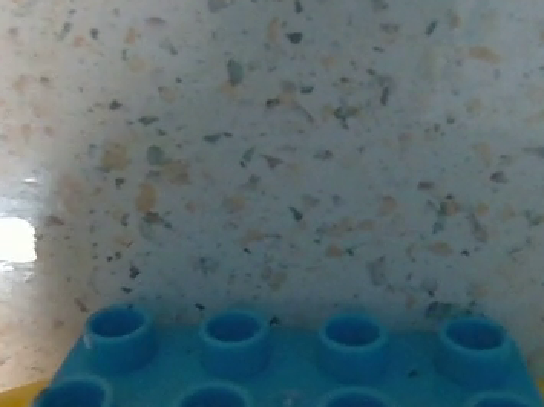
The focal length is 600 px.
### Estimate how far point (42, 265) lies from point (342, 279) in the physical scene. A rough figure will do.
about 4 cm

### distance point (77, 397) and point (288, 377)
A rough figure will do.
about 3 cm

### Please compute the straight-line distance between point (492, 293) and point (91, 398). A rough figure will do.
about 6 cm

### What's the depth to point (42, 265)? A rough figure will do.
about 9 cm

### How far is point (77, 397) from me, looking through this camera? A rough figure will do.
about 7 cm

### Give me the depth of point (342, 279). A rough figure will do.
about 9 cm

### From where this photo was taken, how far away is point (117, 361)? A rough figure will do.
about 8 cm

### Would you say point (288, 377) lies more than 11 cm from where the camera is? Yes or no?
no

